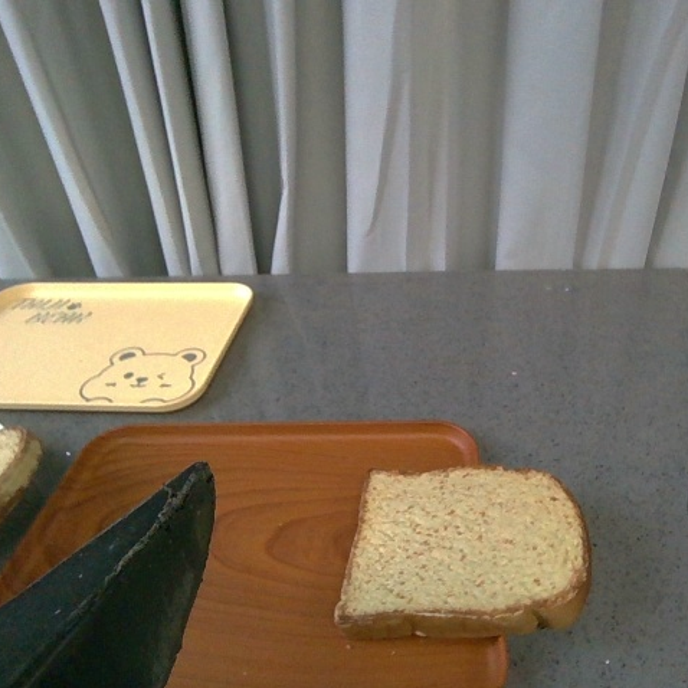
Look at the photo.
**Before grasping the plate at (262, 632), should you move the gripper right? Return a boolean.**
False

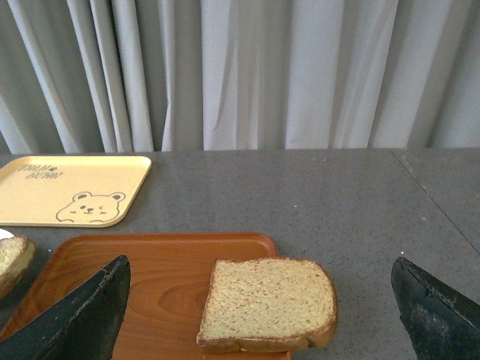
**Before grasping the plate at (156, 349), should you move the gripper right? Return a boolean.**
False

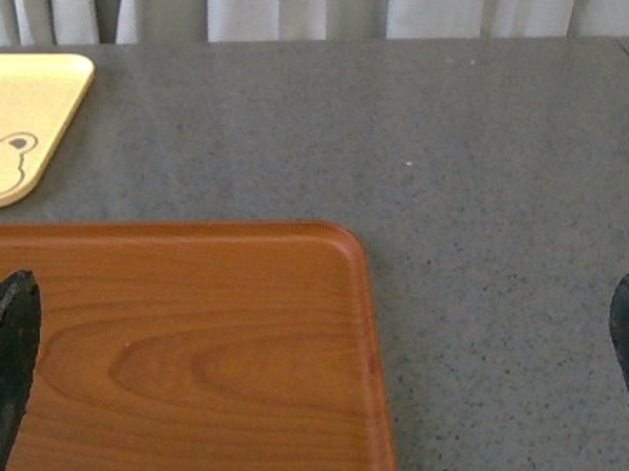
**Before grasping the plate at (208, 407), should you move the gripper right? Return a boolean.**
False

